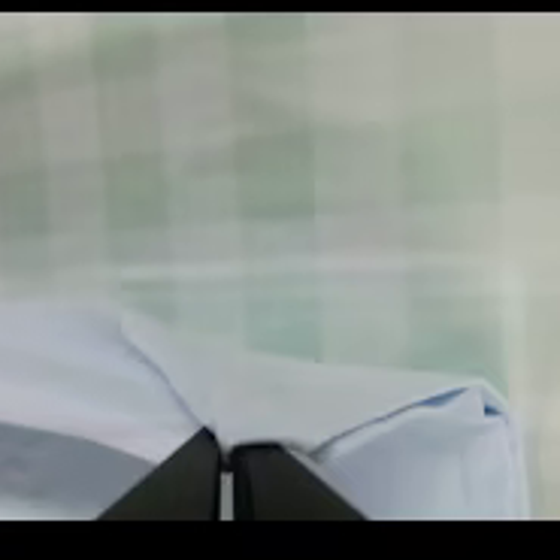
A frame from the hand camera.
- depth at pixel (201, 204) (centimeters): 34.1
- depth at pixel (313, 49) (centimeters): 31.2
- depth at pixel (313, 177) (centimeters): 31.8
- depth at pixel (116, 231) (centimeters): 36.2
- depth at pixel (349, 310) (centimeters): 31.8
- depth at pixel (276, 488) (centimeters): 14.5
